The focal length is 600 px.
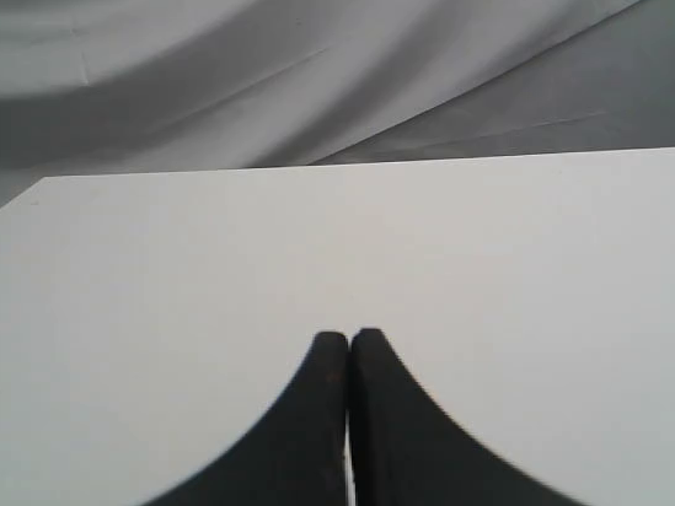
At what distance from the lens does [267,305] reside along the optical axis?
19.67 inches

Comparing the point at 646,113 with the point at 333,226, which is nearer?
the point at 333,226

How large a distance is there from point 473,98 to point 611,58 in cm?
26.1

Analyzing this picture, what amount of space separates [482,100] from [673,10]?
0.36 metres

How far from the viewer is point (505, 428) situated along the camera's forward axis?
0.36 metres

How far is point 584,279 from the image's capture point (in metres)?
0.47

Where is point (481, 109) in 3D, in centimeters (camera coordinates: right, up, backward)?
(29.6, 29.5, -123.9)

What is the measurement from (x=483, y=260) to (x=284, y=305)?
0.563 feet

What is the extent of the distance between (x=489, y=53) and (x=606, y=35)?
8.33 inches

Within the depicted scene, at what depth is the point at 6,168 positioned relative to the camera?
1.34 metres

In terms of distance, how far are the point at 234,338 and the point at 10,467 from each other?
164mm

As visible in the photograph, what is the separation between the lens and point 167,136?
1296 mm

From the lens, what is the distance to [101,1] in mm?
1159

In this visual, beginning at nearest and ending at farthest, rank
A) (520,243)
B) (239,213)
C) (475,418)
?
1. (475,418)
2. (520,243)
3. (239,213)

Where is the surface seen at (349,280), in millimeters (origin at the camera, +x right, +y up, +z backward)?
(10, -24, -514)

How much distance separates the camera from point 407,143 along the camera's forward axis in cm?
129.5

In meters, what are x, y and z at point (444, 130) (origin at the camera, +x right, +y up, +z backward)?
(0.227, 0.259, -1.274)

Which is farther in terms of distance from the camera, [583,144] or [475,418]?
[583,144]

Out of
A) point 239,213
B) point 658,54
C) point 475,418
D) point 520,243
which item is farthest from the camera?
point 658,54

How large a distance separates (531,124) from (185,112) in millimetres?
718

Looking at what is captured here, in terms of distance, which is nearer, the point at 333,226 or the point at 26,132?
the point at 333,226

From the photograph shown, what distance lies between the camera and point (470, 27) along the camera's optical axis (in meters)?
1.14

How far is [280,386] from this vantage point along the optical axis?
1.364 feet
